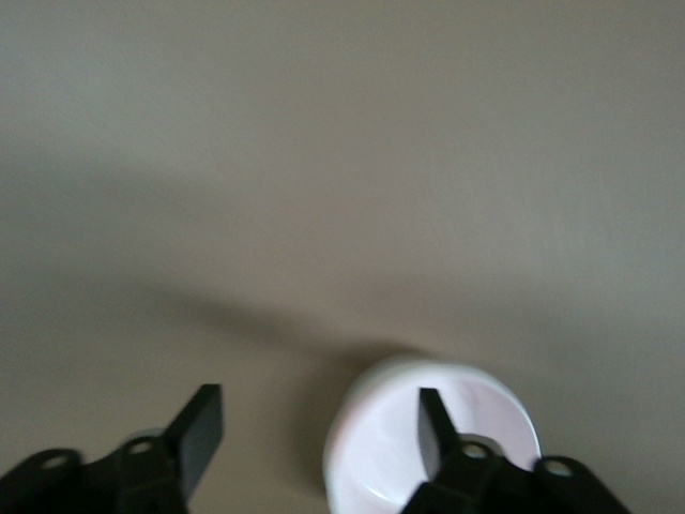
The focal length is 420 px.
Estimate depth: the point at (108,134).
1) 359 millimeters
2) 245 millimeters
Answer: 2) 245 millimeters
How much distance lies between the point at (253,452) and the point at (643,237), point to point?
1) 179 millimeters
2) 294 millimeters
Answer: 2) 294 millimeters
Estimate the real-world distance between the point at (319,46) and the point at (27,320).
1) 390 millimeters
2) 245 millimeters
Answer: 2) 245 millimeters
Depth of the point at (319,46) from the viewer?
1) 247 millimeters
2) 120 millimeters
3) 58 millimeters
Answer: 1) 247 millimeters
Compute the norm of the vector from the point at (468,423) to the point at (515,48).
1) 126 millimeters
2) 230 millimeters
Answer: 2) 230 millimeters
